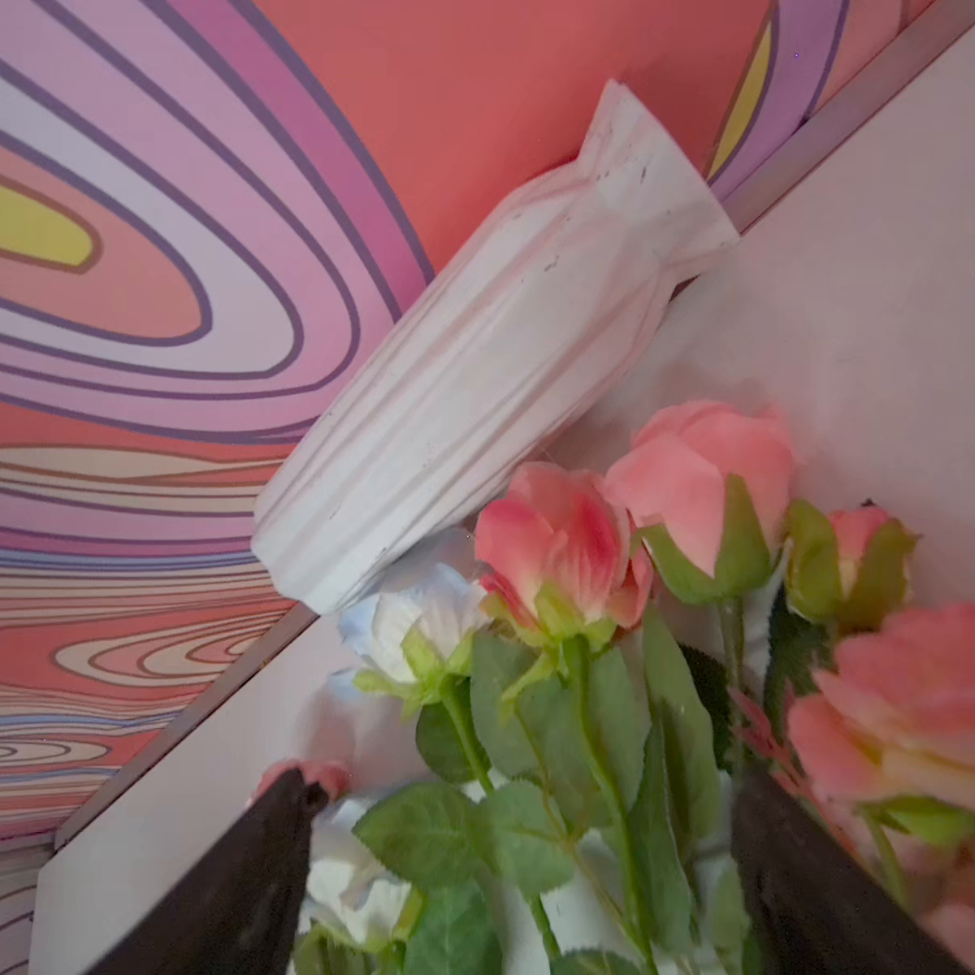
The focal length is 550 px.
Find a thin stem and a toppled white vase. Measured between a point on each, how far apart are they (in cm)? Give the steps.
Thin stem: pixel (578, 665), depth ~ 18.9 cm
Toppled white vase: pixel (535, 319), depth ~ 20.0 cm
Offset across the image ~ 11.6 cm
Depth offset = 20.0 - 18.9 = 1.1 cm
Total distance = sqrt(offset across the image**2 + depth offset**2) = sqrt(11.6**2 + 1.1**2) = 11.7 cm
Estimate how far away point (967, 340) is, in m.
0.170
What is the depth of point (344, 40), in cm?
17.0
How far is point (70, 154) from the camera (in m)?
0.174
